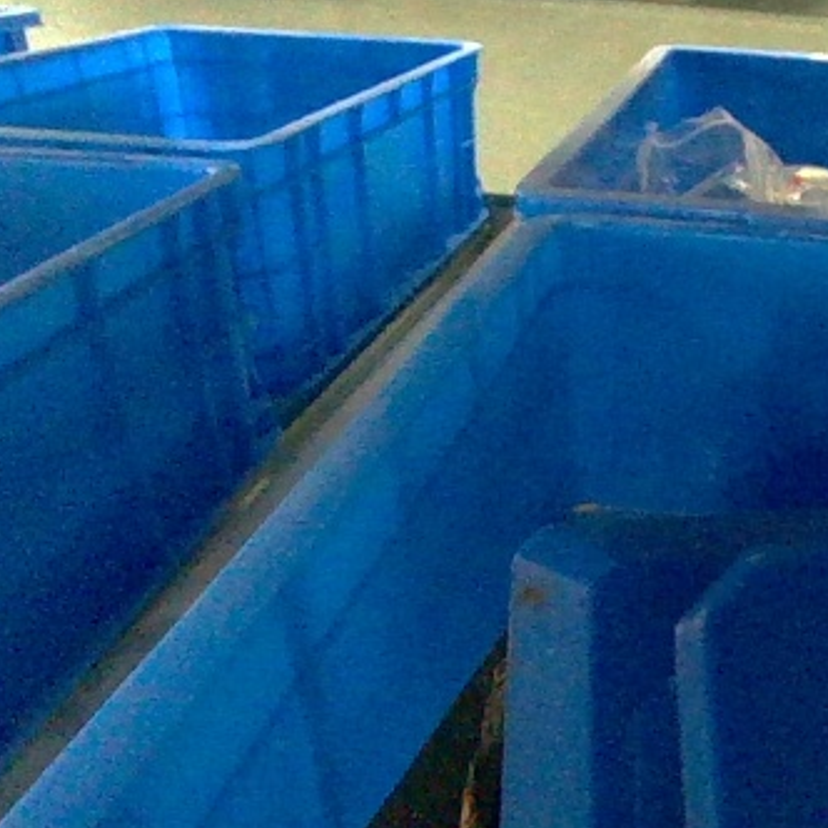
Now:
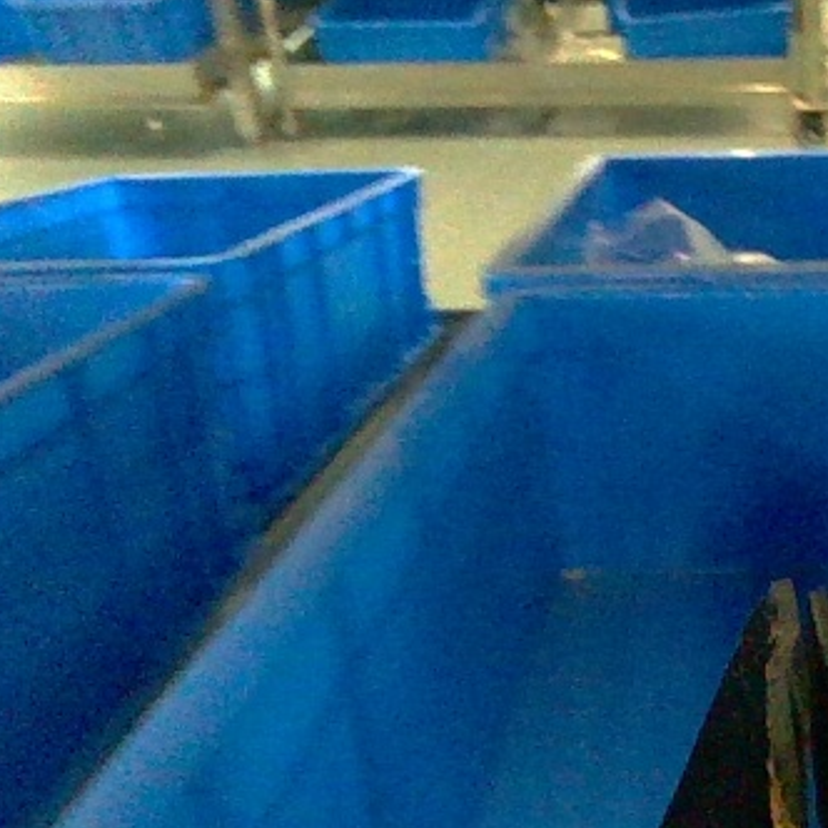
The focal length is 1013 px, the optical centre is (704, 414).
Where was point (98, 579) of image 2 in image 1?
[106, 480]
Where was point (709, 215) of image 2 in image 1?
[773, 120]
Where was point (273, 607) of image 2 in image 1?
[219, 611]
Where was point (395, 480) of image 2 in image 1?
[377, 452]
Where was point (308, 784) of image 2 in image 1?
[249, 789]
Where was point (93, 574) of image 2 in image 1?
[100, 476]
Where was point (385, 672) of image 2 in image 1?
[352, 653]
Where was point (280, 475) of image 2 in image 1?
[308, 366]
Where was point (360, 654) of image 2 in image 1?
[322, 643]
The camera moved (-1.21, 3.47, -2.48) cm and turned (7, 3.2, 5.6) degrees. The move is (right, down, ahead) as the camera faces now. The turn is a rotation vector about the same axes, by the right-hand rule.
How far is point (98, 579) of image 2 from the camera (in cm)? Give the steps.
In image 1: (106, 480)
Lens distortion: small
With the camera's turn undone = (106, 480) rotated by (-7, -3.2, -5.6) degrees = (30, 675)
Shift in y = 675 - 579 = 96 px
Pixels from centre = 675 - 414 = 261 px
Depth = (focal length · move down - pixels from centre · move ahead) / shift = (1013 · 3.47 - 261 · (-2.48)) / 96 = (3515.11 - (-647.28)) / 96 = 4162.39 / 96 = 43.4 cm
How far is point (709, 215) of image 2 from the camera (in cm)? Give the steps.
In image 1: (773, 120)
Lens distortion: small
With the camera's turn undone = (773, 120) rotated by (-7, -3.2, -5.6) degrees = (693, 248)
Shift in y = 248 - 215 = 33 px
Pixels from centre = 248 - 414 = -166 px
Depth = (focal length · move down - pixels from centre · move ahead) / shift = (1013 · 3.47 - (-166) · (-2.48)) / 33 = (3515.11 - 411.68) / 33 = 3103.43 / 33 = 94.0 cm
